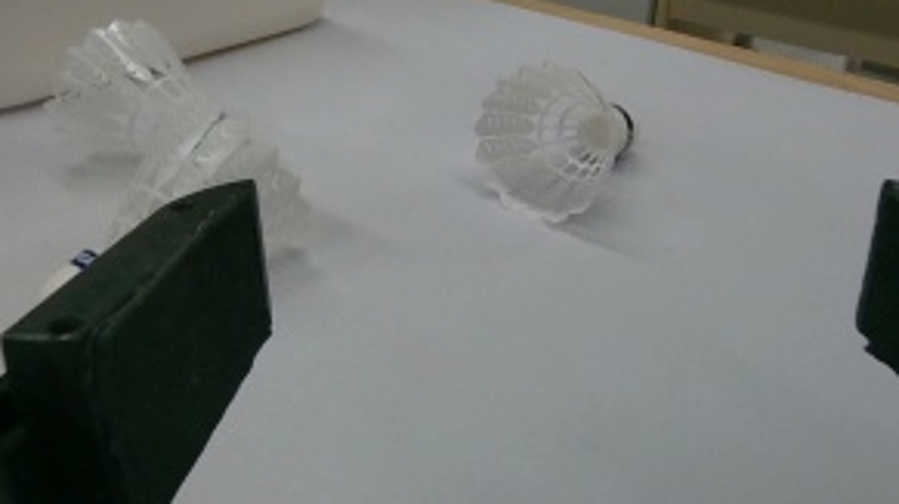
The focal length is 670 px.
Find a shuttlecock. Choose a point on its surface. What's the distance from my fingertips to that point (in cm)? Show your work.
Where the fingertips would meet: at (555, 205), depth: about 11.2 cm
Shuttlecock: at (554, 134), depth: about 27.4 cm
Ahead = object depth - fingertip depth = 27.4 - 11.2 = 16.2 cm
Right of the fingertips: about 1.2 cm
Down from the fingertips: about -1.9 cm
Distance = sqrt(ahead^2 + right^2 + down^2) = sqrt(16.2^2 + 1.2^2 + (-1.9)^2) = 16.4 cm
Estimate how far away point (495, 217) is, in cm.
27.0
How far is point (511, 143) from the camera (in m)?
0.281
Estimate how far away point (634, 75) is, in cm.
41.6
